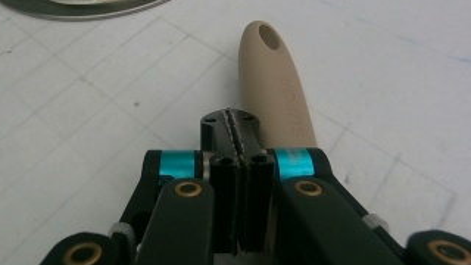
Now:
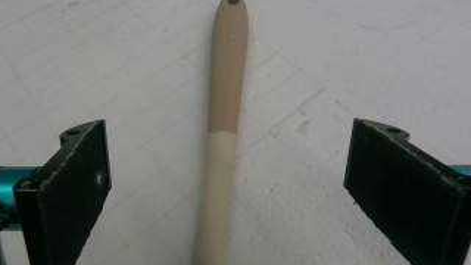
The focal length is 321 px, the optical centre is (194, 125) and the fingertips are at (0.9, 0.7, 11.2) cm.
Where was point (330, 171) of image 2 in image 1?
out of view
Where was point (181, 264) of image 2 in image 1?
out of view
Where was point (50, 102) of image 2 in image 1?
out of view
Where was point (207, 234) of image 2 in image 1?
out of view
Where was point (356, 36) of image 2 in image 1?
[462, 78]
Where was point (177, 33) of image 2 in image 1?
[159, 105]
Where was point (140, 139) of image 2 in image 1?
out of view
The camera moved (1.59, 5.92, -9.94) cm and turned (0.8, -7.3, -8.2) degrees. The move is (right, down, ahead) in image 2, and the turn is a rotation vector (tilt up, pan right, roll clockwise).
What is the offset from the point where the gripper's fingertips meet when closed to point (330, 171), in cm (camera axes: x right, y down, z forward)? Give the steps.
In image 1: out of view, so can't triangulate
Estimated depth ≈ 16.2 cm
Right of the camera = (x - centre x) * depth / focal length = (330 - 194) * 16.2 / 321 = 6.9 cm
Down from the camera = (y - centre y) * depth / focal length = (171 - 125) * 16.2 / 321 = 2.3 cm
Offset = (right, down, depth) - fingertips = (6.9, 2.3, 16.2) - (0.9, 0.7, 11.2) = (6.0, 1.6, 5.0) cm
Would closing now pinch that exact spot? no
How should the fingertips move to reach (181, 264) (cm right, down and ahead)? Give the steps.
In image 1: out of view, so can't triangulate
Estimated depth ≈ 14.2 cm
Right of the camera = (x - centre x) * depth / focal length = (181 - 194) * 14.2 / 321 = -0.6 cm
Down from the camera = (y - centre y) * depth / focal length = (264 - 125) * 14.2 / 321 = 6.1 cm
Offset = (right, down, depth) - fingertips = (-0.6, 6.1, 14.2) - (0.9, 0.7, 11.2) = (-1.5, 5.4, 3.0) cm
Would closing now pinch that exact spot? no
